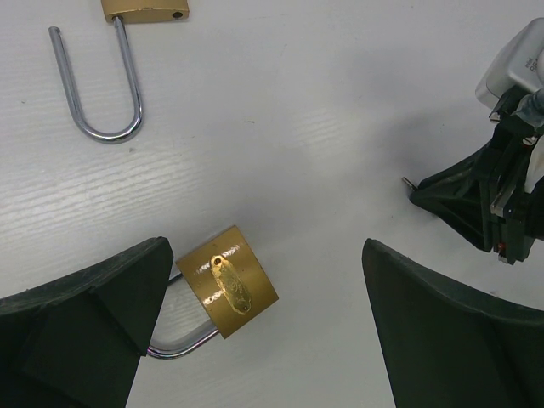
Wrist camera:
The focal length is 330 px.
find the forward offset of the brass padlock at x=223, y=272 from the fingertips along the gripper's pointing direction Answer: 1.2 in
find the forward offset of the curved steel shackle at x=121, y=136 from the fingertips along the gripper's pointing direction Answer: 3.8 in
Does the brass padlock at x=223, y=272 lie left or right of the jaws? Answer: left
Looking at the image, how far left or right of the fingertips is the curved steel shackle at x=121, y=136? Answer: left by 4.0 in
